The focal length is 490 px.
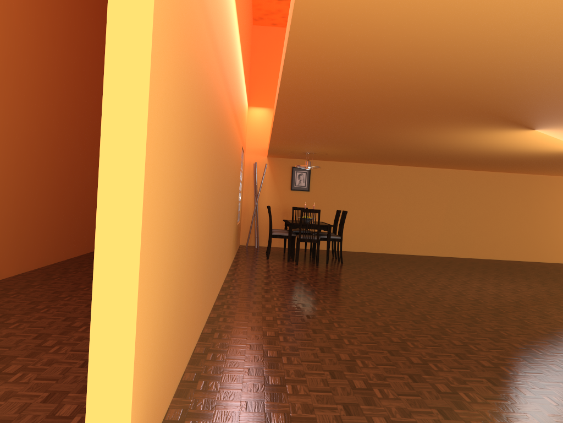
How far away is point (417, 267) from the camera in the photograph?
7.49 metres

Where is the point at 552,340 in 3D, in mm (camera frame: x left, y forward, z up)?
(-1951, 3505, -927)

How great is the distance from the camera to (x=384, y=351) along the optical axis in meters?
2.99

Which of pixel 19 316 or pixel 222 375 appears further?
pixel 19 316

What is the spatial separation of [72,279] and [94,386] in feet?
12.1

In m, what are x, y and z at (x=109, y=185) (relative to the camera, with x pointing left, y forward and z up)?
(0.48, 1.35, 0.07)

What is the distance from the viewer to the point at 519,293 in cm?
554

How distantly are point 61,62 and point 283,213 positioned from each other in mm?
4909

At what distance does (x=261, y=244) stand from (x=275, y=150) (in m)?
2.12

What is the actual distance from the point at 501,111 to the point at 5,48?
431 centimetres

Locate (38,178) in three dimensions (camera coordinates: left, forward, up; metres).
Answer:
(2.57, 5.15, 0.35)

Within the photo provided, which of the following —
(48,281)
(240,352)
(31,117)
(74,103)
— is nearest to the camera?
(240,352)

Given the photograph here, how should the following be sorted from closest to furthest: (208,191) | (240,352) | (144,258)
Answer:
(144,258) < (240,352) < (208,191)

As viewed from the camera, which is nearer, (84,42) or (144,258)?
(144,258)

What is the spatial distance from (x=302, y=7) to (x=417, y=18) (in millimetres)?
512

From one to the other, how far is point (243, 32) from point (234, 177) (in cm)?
184

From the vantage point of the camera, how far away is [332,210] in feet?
30.9

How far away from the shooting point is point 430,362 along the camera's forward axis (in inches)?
112

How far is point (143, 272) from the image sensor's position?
1.42 m

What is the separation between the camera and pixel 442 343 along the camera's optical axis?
3255mm

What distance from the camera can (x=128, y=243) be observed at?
1.36m

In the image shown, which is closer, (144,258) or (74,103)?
(144,258)

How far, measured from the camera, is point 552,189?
9611 millimetres
